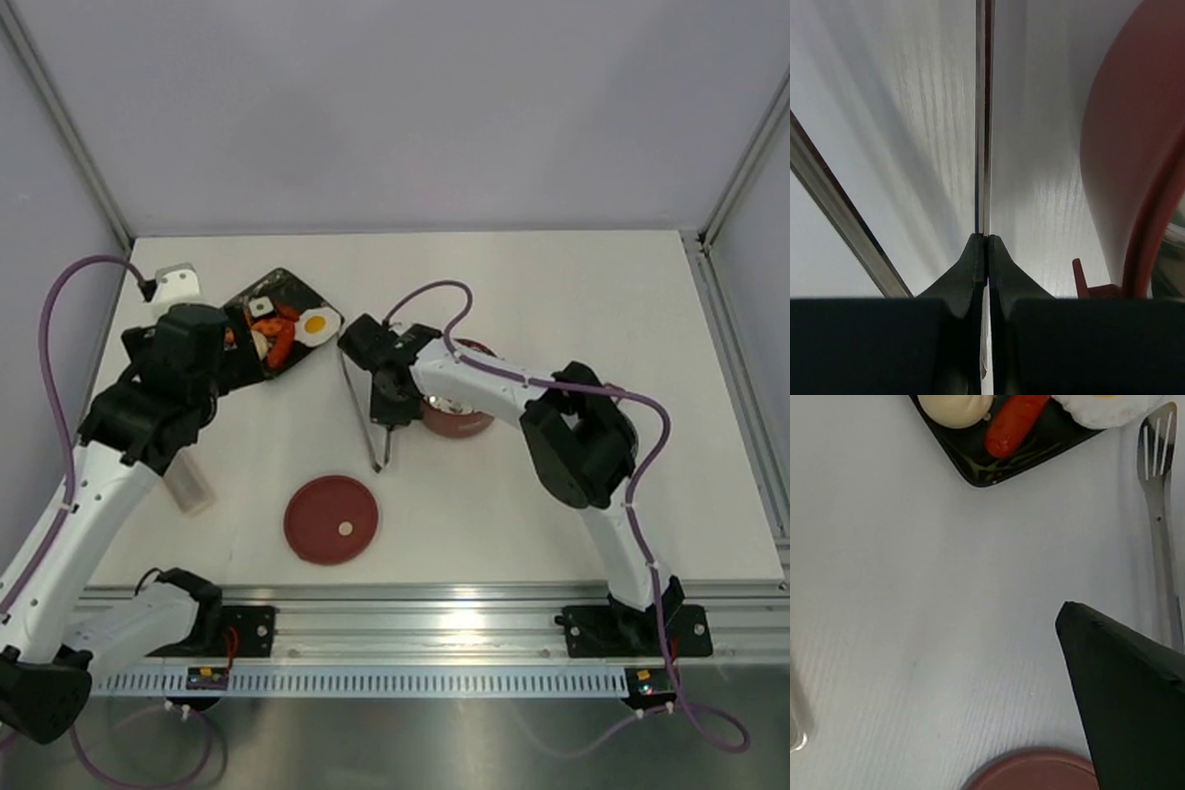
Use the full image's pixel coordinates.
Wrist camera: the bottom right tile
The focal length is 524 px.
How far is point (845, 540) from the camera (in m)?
0.404
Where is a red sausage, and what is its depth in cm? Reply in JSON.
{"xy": [1020, 423], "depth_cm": 38.9}
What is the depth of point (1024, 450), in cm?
40.5
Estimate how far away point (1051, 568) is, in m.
0.405
